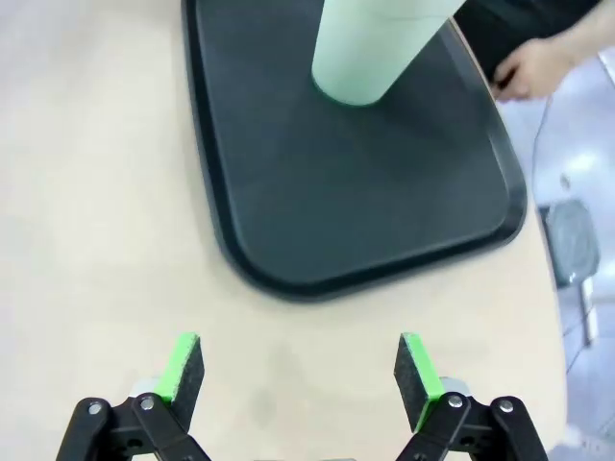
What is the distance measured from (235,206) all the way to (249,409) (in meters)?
0.14

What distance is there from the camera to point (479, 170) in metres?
0.28

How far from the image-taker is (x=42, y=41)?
243 mm

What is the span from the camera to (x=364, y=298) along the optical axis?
0.822 ft

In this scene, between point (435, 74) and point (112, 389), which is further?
point (435, 74)

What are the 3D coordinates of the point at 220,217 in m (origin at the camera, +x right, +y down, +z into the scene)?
(-0.060, -0.015, 0.230)

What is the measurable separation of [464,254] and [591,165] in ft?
6.66

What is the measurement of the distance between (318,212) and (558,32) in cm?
37.2

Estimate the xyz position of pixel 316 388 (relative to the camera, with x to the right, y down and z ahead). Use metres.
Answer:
(0.006, 0.107, 0.234)

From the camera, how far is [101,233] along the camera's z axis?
0.23m

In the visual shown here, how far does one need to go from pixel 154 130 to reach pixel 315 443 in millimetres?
269

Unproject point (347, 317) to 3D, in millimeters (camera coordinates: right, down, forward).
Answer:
(28, 57, 246)

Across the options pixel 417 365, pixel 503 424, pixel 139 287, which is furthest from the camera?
pixel 139 287

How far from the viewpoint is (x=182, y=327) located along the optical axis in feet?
0.74

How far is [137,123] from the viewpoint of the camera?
245 millimetres

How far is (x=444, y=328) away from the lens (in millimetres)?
256

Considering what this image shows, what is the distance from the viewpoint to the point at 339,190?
0.26 meters

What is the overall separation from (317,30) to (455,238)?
225 mm

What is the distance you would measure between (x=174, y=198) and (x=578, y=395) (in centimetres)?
192.3

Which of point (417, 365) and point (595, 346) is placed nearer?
point (417, 365)

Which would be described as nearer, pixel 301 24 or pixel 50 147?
pixel 50 147

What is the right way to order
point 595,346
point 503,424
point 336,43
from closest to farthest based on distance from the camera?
point 503,424, point 336,43, point 595,346

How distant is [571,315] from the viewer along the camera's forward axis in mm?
1278
